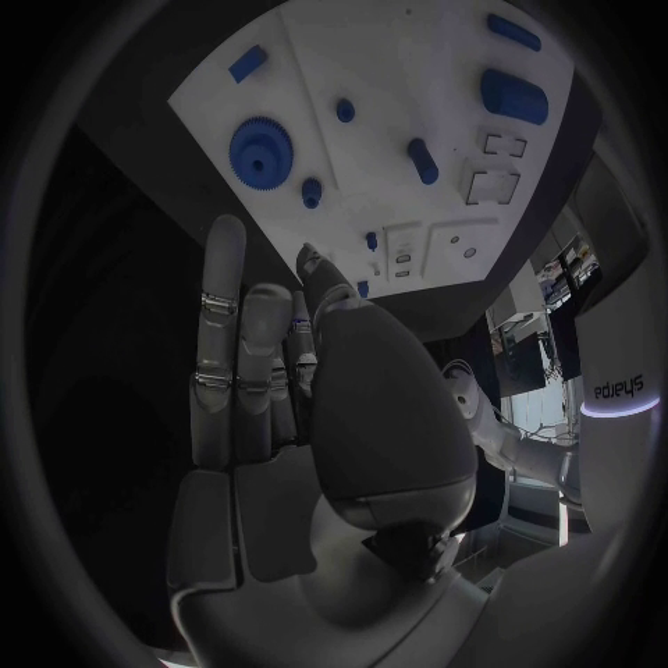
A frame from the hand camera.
depth reading for the point at (x=276, y=235) (cm): 23.8
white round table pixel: white round table not found
the white panel located at (x=361, y=194) depth estimate (cm): 18.9
lens-to-point at (x=359, y=221) distance (cm): 22.5
